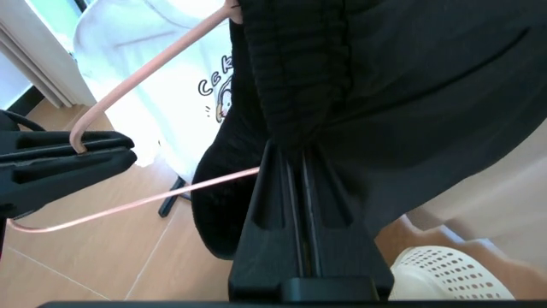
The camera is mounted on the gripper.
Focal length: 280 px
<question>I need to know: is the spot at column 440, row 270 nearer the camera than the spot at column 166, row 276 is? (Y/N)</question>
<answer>Y</answer>
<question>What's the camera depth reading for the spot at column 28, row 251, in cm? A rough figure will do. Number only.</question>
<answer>121</answer>
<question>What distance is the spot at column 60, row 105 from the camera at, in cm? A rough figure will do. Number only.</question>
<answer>166</answer>
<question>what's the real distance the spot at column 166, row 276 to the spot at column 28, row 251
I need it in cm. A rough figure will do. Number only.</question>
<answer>64</answer>
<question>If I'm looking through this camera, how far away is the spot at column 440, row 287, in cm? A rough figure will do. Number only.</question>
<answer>105</answer>
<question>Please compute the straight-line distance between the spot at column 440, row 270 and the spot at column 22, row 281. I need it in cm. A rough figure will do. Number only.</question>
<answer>168</answer>
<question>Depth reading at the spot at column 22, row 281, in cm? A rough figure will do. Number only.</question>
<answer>115</answer>
